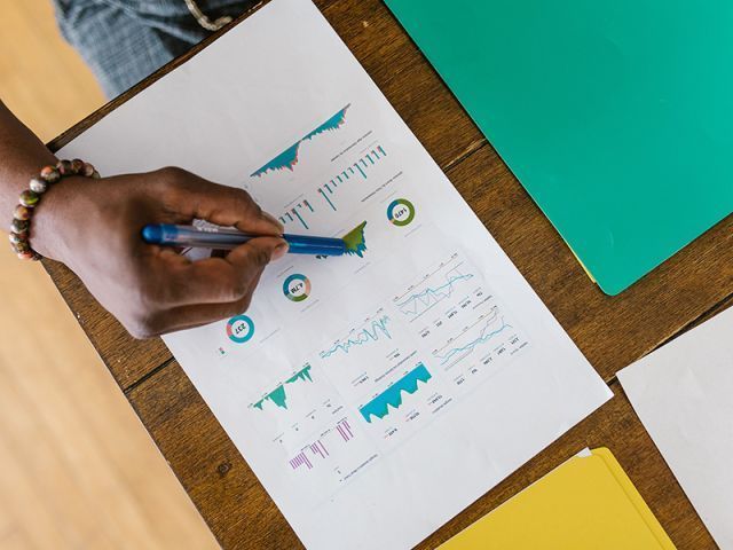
**Question:** Estimate how far the surface at <365, 130> lies from the beaded bracelet near <36, 199> in the physical scene.
Options: 0.221 m | 0.623 m | 0.371 m | 1.045 m
**Answer:** 0.221 m

**Question:** Compute the depth of the surface at <365, 130> in camera coordinates.
Options: 0.731 m | 0.355 m
**Answer:** 0.731 m

**Question:** How far from the camera would you say the blue pen is?
Options: 0.364 m | 0.658 m
**Answer:** 0.658 m

**Question:** dist the surface at <630, 438> to the blue pen near <236, 240>?
Options: 0.489 m | 0.823 m | 0.291 m
**Answer:** 0.291 m

